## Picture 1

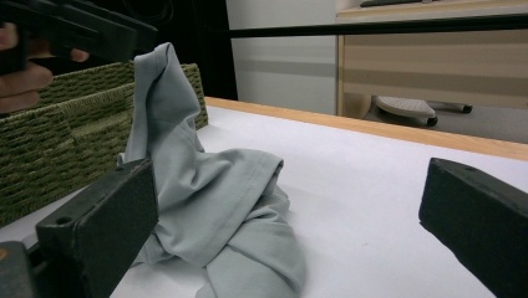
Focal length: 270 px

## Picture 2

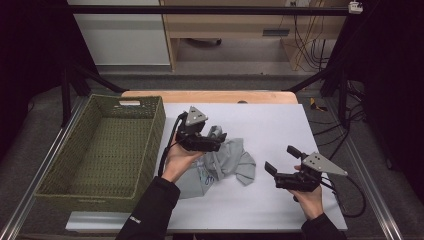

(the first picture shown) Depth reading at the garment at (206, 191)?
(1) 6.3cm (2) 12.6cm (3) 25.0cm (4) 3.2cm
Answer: 3
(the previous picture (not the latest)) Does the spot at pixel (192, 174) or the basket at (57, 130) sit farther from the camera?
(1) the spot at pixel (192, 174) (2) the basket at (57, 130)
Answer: 2
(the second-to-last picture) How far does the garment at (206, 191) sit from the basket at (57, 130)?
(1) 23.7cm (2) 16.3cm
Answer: 1
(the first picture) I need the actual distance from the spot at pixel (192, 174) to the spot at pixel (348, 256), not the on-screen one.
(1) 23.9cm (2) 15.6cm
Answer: 2
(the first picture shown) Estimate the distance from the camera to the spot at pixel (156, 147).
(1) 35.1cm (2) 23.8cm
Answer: 2
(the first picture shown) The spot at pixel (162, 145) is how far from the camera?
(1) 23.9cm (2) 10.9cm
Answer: 1
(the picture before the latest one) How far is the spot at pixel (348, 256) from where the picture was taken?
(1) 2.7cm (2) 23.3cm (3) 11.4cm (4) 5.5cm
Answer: 2
